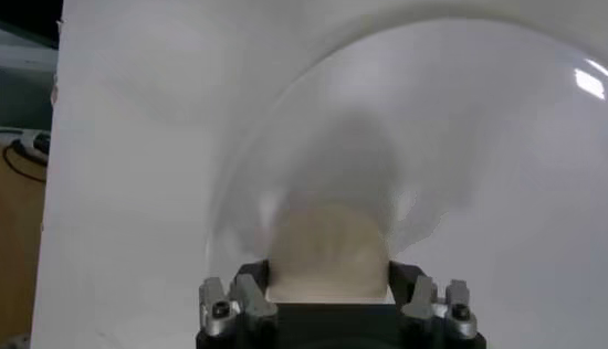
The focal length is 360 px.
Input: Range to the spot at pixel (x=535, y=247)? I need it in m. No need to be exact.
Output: Around 0.24 m.
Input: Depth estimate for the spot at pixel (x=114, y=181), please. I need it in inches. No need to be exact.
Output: It's about 10 in away.
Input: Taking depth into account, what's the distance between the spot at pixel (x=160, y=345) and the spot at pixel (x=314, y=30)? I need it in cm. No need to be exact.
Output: Looks like 24 cm.
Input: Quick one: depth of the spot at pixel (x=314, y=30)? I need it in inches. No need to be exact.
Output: Maybe 10 in.
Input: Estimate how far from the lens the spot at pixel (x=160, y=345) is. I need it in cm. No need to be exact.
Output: The depth is 24 cm.
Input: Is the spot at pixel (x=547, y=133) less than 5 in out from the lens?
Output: No.
